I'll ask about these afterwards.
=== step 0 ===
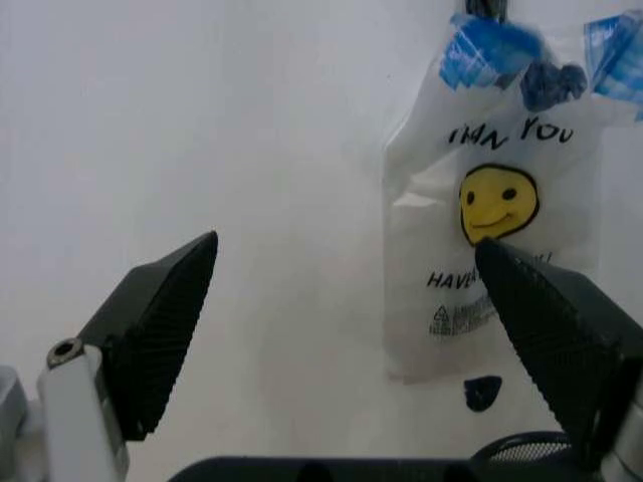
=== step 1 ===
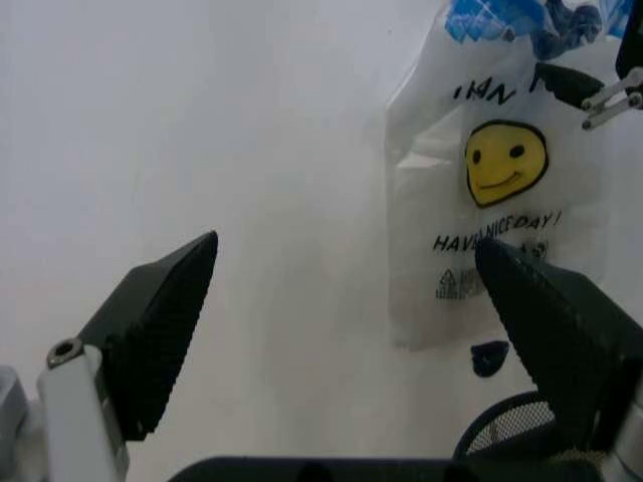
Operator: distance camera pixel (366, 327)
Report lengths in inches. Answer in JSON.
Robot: {"answer_in": 18.3}
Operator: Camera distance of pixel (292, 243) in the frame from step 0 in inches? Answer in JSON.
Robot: {"answer_in": 16.7}
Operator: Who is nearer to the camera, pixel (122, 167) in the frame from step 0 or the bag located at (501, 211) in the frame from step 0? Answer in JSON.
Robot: {"answer": "pixel (122, 167) in the frame from step 0"}
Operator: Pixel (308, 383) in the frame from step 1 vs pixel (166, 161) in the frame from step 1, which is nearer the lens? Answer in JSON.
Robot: {"answer": "pixel (166, 161) in the frame from step 1"}
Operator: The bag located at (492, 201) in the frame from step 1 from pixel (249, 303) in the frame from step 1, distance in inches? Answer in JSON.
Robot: {"answer_in": 13.5}
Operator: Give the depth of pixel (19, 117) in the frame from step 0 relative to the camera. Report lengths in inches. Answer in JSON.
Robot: {"answer_in": 13.8}
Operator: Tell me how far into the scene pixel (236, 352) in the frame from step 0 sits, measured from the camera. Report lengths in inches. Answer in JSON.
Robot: {"answer_in": 17.2}
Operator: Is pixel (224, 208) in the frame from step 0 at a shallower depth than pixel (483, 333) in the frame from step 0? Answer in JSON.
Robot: {"answer": true}
